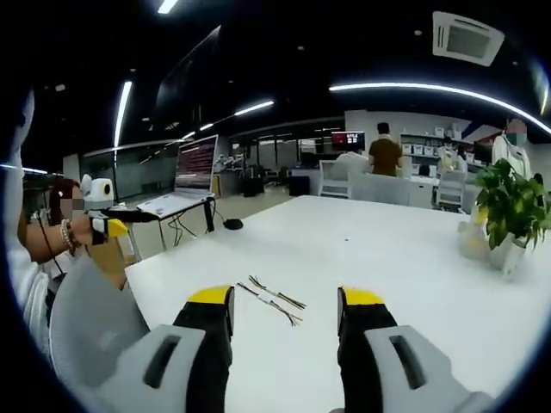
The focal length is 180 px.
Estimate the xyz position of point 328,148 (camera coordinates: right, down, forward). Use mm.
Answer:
(1382, -1798, 5024)

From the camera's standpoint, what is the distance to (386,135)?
1985mm

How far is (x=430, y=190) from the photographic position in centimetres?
204.1

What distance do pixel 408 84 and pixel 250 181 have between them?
4.79 meters

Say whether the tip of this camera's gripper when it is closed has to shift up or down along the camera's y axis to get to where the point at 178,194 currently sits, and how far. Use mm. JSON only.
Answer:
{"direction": "up", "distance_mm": 126}

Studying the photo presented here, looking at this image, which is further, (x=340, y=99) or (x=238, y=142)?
(x=238, y=142)

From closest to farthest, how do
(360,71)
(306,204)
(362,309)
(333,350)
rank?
(362,309) < (333,350) < (306,204) < (360,71)

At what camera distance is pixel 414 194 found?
219.0 cm

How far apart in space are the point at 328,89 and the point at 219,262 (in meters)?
4.71

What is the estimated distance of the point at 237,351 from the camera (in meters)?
0.22

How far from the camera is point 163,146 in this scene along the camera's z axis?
4.53 metres

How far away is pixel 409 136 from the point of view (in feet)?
13.15

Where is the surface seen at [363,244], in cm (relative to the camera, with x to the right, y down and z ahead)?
(27.1, 11.6, 54.8)

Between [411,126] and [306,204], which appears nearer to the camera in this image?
[306,204]

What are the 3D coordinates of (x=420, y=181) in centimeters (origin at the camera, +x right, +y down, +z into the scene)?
(219.9, -44.9, 223.9)

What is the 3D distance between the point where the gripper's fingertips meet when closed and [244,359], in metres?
0.20

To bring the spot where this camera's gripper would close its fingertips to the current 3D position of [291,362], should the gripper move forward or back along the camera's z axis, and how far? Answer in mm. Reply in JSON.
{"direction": "forward", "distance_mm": 72}

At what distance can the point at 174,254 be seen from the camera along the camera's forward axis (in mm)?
536

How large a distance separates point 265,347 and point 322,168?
257.2cm

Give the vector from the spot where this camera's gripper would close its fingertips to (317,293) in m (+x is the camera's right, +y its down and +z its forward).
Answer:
(0.065, 0.126, 0.228)

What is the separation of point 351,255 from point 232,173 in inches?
197.80

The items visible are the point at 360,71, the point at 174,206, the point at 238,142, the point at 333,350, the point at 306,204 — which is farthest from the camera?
the point at 238,142

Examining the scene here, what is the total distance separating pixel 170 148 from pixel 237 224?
5463 mm

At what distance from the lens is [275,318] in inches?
11.57

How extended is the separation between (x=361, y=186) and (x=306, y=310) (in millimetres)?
1228

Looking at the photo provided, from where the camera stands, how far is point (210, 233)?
0.71 meters

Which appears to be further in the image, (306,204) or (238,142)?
(238,142)
